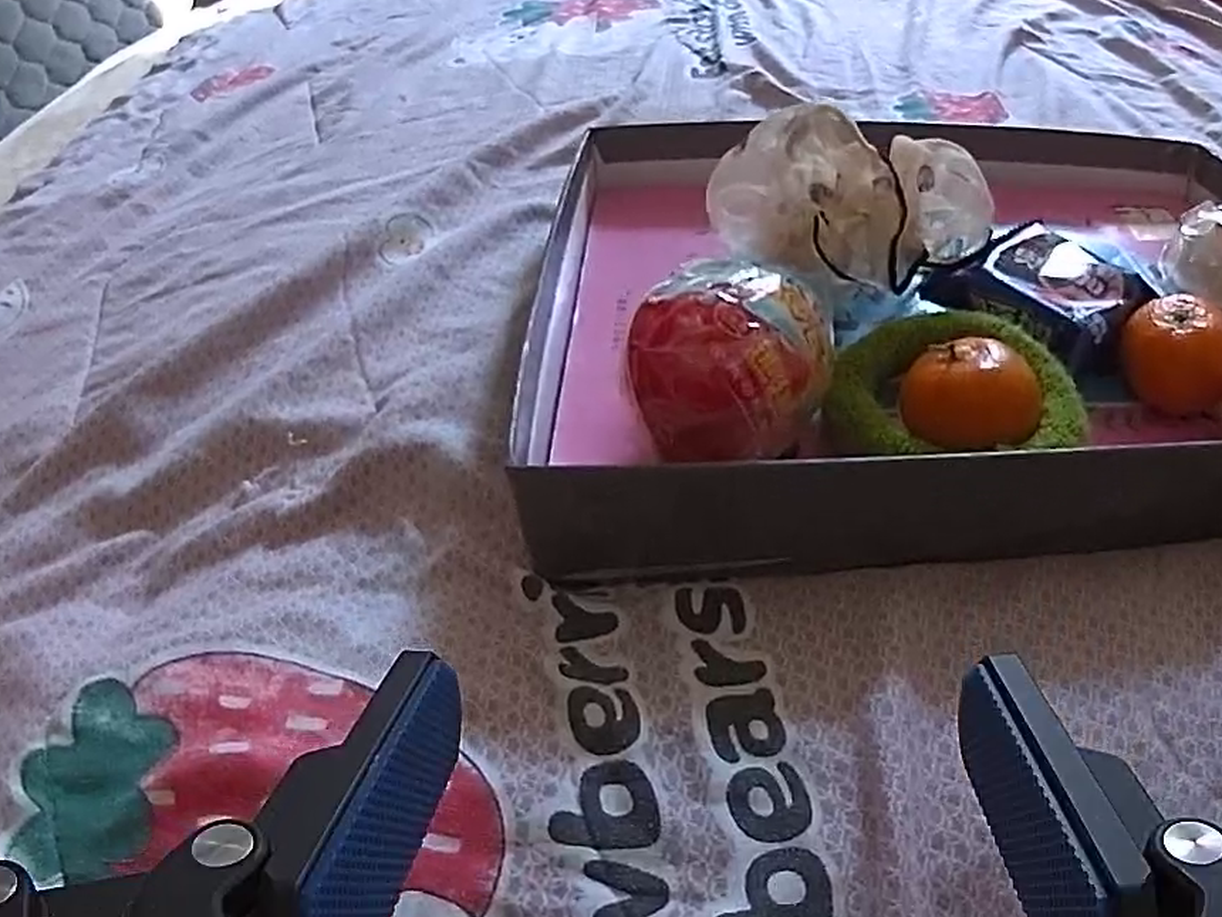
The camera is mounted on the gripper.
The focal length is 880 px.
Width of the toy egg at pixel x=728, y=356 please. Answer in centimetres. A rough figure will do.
roughly 5 cm

